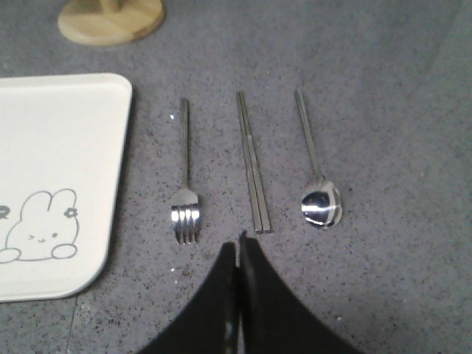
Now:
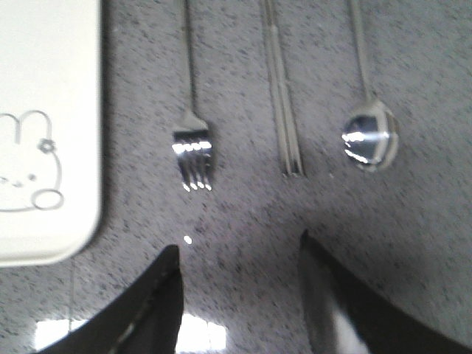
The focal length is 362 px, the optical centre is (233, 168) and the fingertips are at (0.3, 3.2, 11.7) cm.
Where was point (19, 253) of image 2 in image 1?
[33, 291]
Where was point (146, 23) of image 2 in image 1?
[158, 134]
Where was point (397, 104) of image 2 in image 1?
[341, 183]
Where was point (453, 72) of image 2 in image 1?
[380, 163]
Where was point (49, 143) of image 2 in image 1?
[73, 210]
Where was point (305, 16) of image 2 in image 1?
[272, 130]
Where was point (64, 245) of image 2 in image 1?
[72, 284]
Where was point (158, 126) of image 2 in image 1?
[160, 199]
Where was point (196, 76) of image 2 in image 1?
[191, 166]
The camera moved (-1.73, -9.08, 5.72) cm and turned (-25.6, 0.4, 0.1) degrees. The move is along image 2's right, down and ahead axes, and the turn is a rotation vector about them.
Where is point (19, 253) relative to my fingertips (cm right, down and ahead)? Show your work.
Match in image 1: (33, 291)
Lens distortion: small
Without the rotation = (33, 291) rotated by (25.6, -0.4, -0.1) degrees = (39, 125)
Disparity in y = 125 - 253 = -128 px
Pixels from centre = 125 - 168 = -43 px
Depth = (focal length * move down - pixels from centre * move ahead) / disparity = (362 * (-9.08) - (-43) * 5.72) / (-128) = (-3286.96 - (-245.96)) / (-128) = -3041 / (-128) = 23.8 cm
Right of the camera: about -13.9 cm
Down from the camera: about 5.5 cm
Offset = (right, down, depth) - fingertips = (-13.9, 5.5, 23.8) - (0.3, 3.2, 11.7) = (-14.2, 2.3, 12.1) cm
Is that point where the fingertips would close? no
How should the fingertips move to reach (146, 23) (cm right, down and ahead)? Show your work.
Match in image 1: (158, 134)
Lens distortion: small
Without the rotation = (158, 134) rotated by (25.6, -0.4, -0.1) degrees = (143, -49)
Disparity in y = -49 - 23 = -72 px
Pixels from centre = -49 - 168 = -217 px
Depth = (focal length * move down - pixels from centre * move ahead) / disparity = (362 * (-9.08) - (-217) * 5.72) / (-72) = (-3286.96 - (-1241.24)) / (-72) = -2045.72 / (-72) = 28.4 cm
Right of the camera = (x - centre x) * depth / focal length = (146 - 233) * 28.4 / 362 = -6.8 cm
Down from the camera = (y - centre y) * depth / focal length = (23 - 168) * 28.4 / 362 = -11.4 cm
Offset = (right, down, depth) - fingertips = (-6.8, -11.4, 28.4) - (0.3, 3.2, 11.7) = (-7.1, -14.6, 16.7) cm
Is that point where the fingertips would close? no
